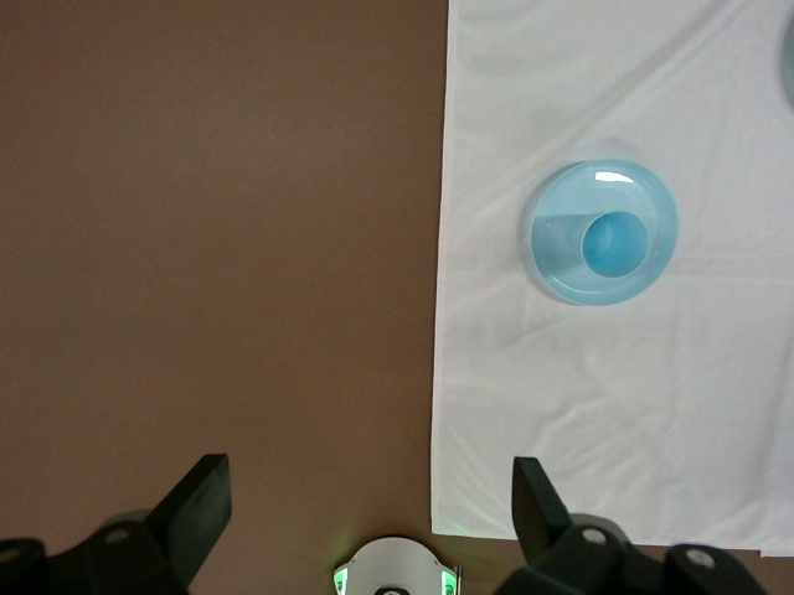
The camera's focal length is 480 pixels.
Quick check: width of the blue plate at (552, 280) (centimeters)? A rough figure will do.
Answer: about 19 cm
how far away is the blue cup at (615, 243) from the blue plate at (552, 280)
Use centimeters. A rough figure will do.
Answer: about 9 cm
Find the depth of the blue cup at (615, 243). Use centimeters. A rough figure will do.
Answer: about 58 cm
